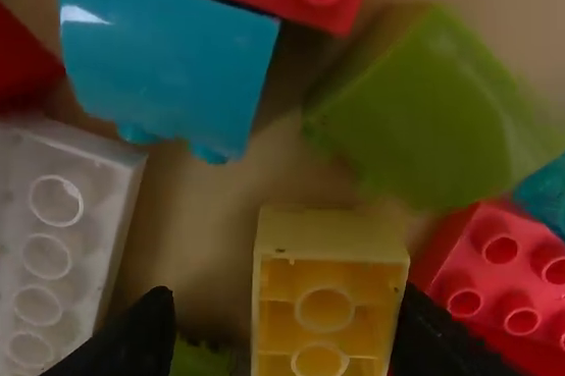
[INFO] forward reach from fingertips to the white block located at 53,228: 8 mm
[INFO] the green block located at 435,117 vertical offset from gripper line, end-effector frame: up: 51 mm
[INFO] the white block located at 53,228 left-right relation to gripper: left
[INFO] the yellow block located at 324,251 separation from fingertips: 22 mm
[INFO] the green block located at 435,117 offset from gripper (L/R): right: 25 mm
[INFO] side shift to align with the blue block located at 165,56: left: 18 mm
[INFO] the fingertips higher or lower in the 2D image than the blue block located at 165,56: lower
